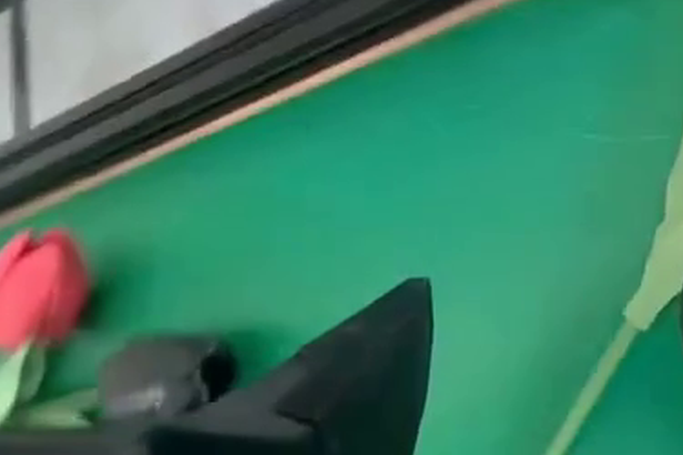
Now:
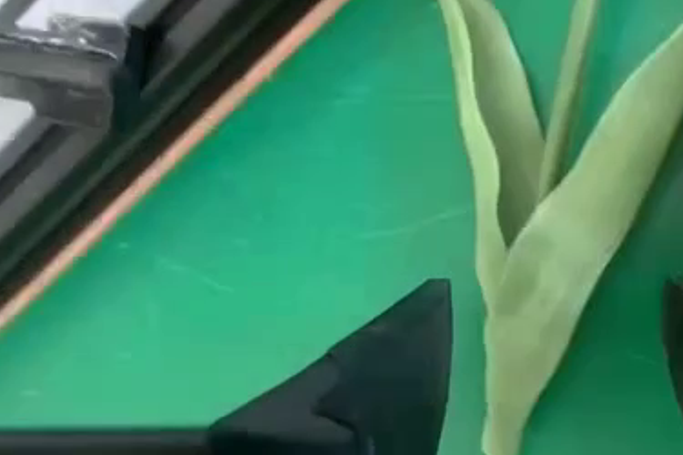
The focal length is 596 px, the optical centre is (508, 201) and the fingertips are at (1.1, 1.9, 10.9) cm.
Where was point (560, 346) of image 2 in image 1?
out of view
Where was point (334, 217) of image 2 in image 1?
[556, 112]
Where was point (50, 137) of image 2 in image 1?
out of view
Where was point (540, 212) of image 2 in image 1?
out of view
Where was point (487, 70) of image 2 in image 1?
out of view
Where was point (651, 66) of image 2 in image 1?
out of view
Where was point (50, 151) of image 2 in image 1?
out of view
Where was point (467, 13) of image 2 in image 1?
out of view
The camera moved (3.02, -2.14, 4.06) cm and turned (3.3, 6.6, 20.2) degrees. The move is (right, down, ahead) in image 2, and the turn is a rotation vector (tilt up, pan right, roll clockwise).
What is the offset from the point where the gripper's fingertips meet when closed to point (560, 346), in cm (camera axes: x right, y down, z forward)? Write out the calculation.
Same point in image 1: out of view, so can't triangulate
Depth by eye ≈ 12.3 cm
Right of the camera = (x − centre x) × depth ÷ focal length = (560 − 508) × 12.3 ÷ 596 = 1.1 cm
Down from the camera = (y − centre y) × depth ÷ focal length = (346 − 201) × 12.3 ÷ 596 = 3.0 cm
From the fingertips = (right, down, depth) − fingertips = (1.1, 3.0, 12.3) − (1.1, 1.9, 10.9) = (0.0, 1.1, 1.4) cm
Is that point where the fingertips would close? maybe
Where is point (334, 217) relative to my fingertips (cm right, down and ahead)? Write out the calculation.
Same point in image 1: (556, 112)
Lens distortion: small
Without the rotation = (556, 112) rotated by (-3.3, -6.6, -20.2) degrees = (461, 147)
Disparity in x = 461 − 334 = 127 px
Pixels from centre = 461 − 508 = -47 px
Depth = (focal length × move right − pixels from centre × move ahead) ÷ disparity = (596 × 3.02 − (-47) × 4.06) ÷ 127 = (1799.92 − (-190.82)) ÷ 127 = 1990.74 ÷ 127 = 15.7 cm
Right of the camera = (x − centre x) × depth ÷ focal length = (334 − 508) × 15.7 ÷ 596 = -4.6 cm
Down from the camera = (y − centre y) × depth ÷ focal length = (217 − 201) × 15.7 ÷ 596 = 0.4 cm
From the fingertips = (right, down, depth) − fingertips = (-4.6, 0.4, 15.7) − (1.1, 1.9, 10.9) = (-5.7, -1.5, 4.8) cm
Is that point where the fingertips would close? no
